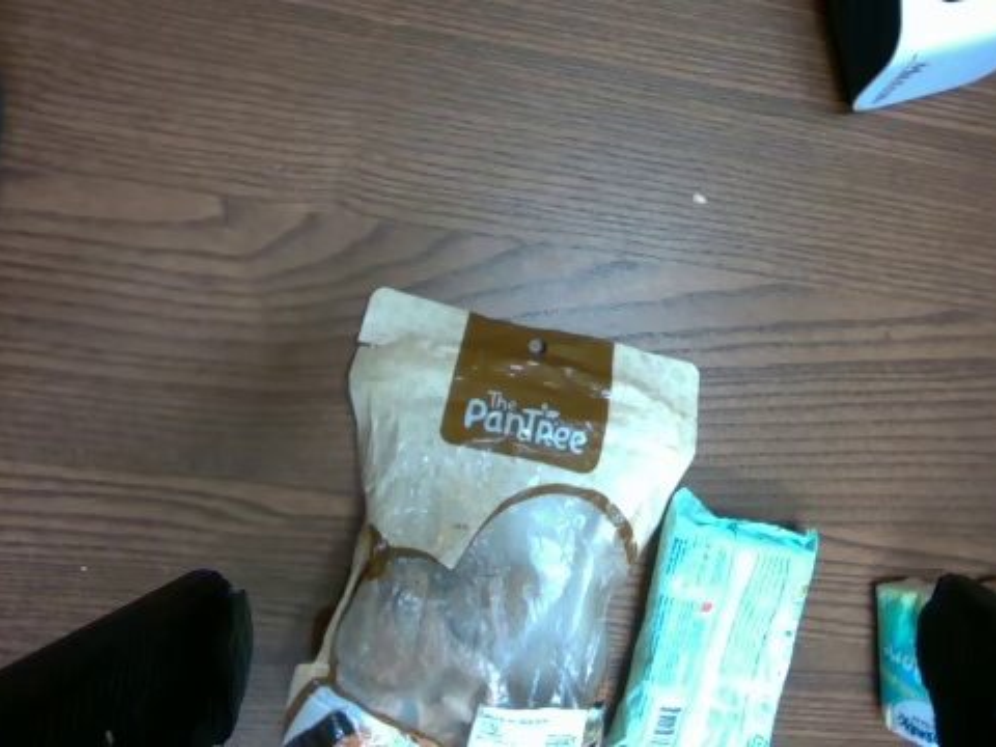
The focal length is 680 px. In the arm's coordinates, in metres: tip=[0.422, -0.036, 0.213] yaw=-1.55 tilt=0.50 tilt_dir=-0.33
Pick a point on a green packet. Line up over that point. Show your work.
Green packet: at (714, 646)
Spot straight below the gripper: (476, 460)
Offset right in the image ≈ 0.109 m
Offset up in the image ≈ -0.086 m
Image right, in the arm's axes = (cos(yaw), sin(yaw)) = (cos(-1.55), sin(-1.55)) = (0.021, -1.000)
Image up, in the arm's axes = (-sin(yaw), cos(yaw)) = (1.000, 0.021)
Move = offset right × image right + offset up × image up = 0.109 × (0.021, -1.000) + (-0.086) × (1.000, 0.021) = (-0.084, -0.111) m
Target = tip + move = (0.422, -0.036) + (-0.084, -0.111) = (0.338, -0.147) m
Distance to move = √((-0.084)² + (-0.111)²) = 0.139 m
Lined up already (within 0.02 m)? 0.139 ≥ 0.02, so no
